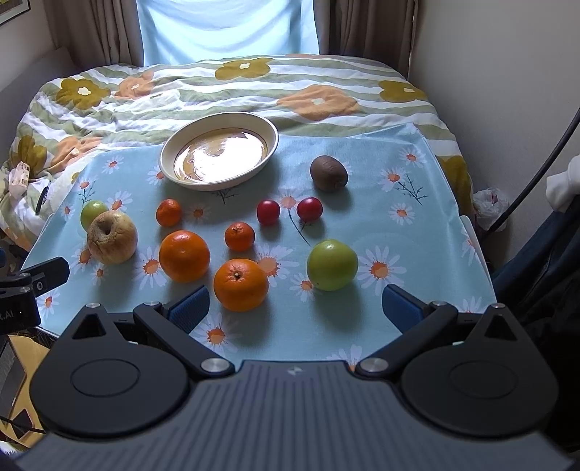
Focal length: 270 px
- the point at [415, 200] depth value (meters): 0.375
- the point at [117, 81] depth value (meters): 1.106
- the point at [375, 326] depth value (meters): 0.266
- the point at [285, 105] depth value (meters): 0.875
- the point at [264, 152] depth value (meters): 0.428
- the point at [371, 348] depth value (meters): 0.251
